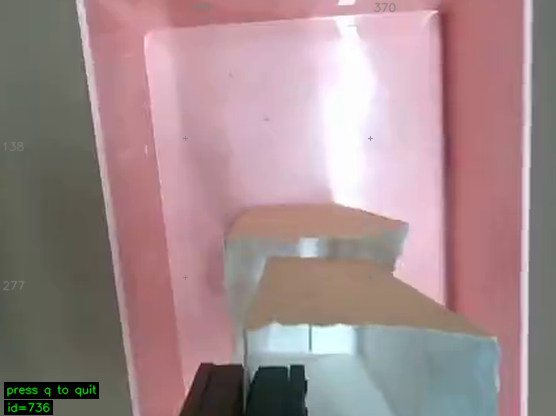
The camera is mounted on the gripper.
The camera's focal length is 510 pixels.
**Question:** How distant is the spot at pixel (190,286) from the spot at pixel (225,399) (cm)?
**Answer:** 27

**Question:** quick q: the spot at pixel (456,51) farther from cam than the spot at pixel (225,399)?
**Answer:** Yep

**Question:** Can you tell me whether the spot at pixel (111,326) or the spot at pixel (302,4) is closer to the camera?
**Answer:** spot at pixel (302,4)

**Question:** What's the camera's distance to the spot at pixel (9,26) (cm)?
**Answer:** 36

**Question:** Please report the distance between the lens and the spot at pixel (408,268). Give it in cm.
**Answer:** 39

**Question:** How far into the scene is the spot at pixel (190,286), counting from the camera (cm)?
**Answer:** 39

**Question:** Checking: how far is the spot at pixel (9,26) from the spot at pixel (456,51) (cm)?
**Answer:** 31

